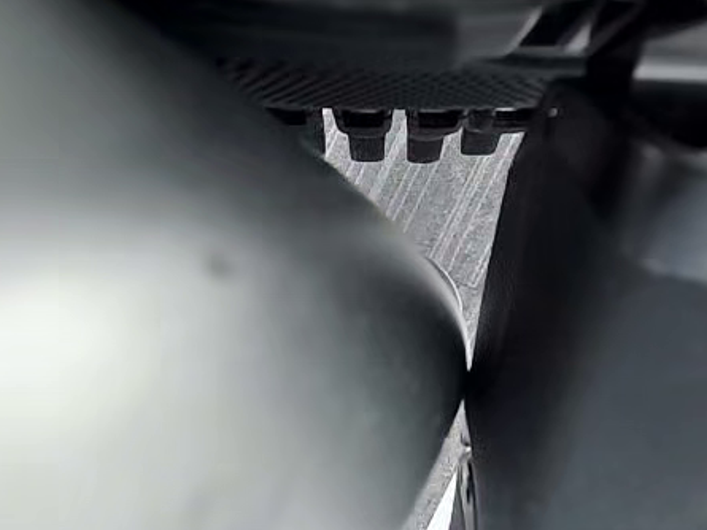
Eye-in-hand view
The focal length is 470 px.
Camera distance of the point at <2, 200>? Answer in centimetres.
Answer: 4.0 centimetres
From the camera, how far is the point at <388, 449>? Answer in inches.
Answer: 2.5 inches
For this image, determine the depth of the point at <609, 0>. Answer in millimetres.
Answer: 45 millimetres
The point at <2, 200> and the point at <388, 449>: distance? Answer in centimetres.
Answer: 5.1 centimetres
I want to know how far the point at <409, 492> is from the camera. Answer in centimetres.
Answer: 7.0 centimetres
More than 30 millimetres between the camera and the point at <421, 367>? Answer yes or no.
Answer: Yes
